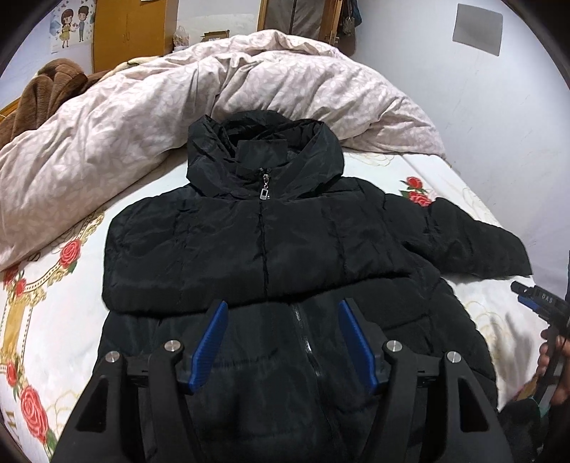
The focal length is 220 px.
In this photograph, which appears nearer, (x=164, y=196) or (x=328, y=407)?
(x=328, y=407)

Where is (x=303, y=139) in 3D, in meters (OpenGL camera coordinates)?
(0.043, 0.212, -0.404)

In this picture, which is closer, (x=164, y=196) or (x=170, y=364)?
(x=170, y=364)

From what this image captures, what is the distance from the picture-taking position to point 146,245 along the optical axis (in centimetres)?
22.6

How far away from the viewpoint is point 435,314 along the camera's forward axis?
221 millimetres

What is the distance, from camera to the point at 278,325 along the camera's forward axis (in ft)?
0.71

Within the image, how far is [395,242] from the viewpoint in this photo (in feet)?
0.96

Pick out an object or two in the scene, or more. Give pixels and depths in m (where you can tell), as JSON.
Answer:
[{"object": "bed", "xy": [46, 321]}, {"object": "heaped duvet", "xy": [143, 107], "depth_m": 0.288}, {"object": "jacket", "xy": [264, 249], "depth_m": 0.241}, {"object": "blanket", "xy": [46, 86]}]

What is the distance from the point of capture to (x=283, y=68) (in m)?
0.38

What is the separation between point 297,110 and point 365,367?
20.01 inches

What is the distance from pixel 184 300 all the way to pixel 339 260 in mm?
177

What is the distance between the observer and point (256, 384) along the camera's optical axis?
17.1 centimetres

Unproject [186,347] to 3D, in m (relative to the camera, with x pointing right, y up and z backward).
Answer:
(-0.037, -0.039, -0.071)

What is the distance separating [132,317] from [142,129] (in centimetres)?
33.5

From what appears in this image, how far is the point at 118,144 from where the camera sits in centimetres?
28.4

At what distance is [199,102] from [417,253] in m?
0.52

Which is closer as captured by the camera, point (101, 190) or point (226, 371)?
point (226, 371)

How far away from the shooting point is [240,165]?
33.0 cm
